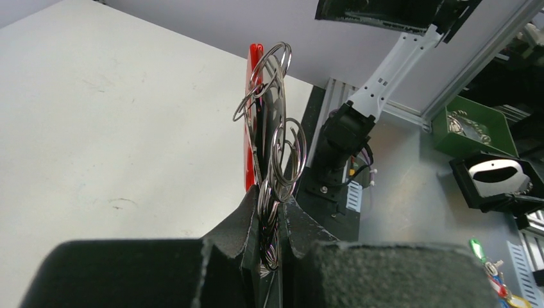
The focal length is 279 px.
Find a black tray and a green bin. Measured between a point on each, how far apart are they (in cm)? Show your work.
Black tray: pixel (497, 180), depth ≈ 63.0 cm
Green bin: pixel (472, 125), depth ≈ 80.8 cm
Gap across the image ≈ 16.1 cm
Depth gap = 80.8 − 63.0 = 17.8 cm
Total distance = √(gap across the image² + depth gap²) = √(16.1² + 17.8²) = 24.0 cm
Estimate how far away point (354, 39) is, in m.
0.70
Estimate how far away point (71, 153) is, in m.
0.47
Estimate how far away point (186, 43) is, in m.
0.73
